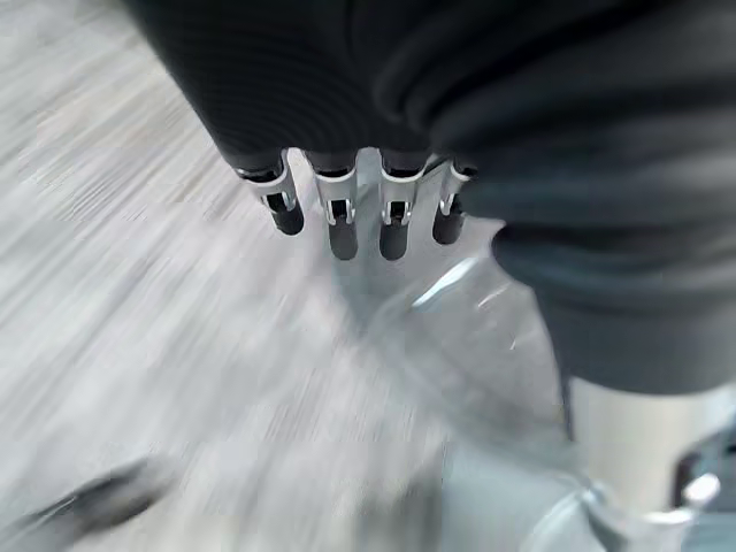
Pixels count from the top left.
How distant is pixel (251,416) from pixel (337,362)? Use cm.
Answer:
16.7 centimetres
Which is closer: pixel (337,362), pixel (9,461)?
Answer:
Pixel (9,461)
Depth of pixel (261,511) from the viewer? Use cm.
Answer:
51.8 centimetres
